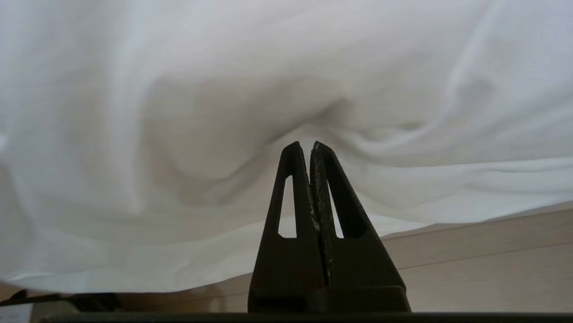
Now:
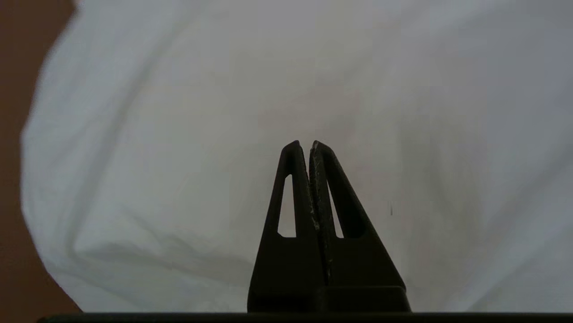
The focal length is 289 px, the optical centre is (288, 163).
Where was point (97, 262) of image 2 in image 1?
out of view
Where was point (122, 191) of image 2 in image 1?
out of view
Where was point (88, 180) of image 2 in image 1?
out of view
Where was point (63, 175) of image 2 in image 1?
out of view
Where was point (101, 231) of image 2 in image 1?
out of view
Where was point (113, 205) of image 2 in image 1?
out of view
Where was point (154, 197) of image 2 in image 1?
out of view
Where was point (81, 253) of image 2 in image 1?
out of view
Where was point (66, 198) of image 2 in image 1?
out of view
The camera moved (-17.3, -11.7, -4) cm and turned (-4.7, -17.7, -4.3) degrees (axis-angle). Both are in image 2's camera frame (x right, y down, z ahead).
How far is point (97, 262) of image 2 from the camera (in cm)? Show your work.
Match in image 1: out of view, so can't triangulate
Depth ≈ 28.6 cm
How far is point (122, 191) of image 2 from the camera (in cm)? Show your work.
Match in image 1: out of view, so can't triangulate
Depth ≈ 24.7 cm
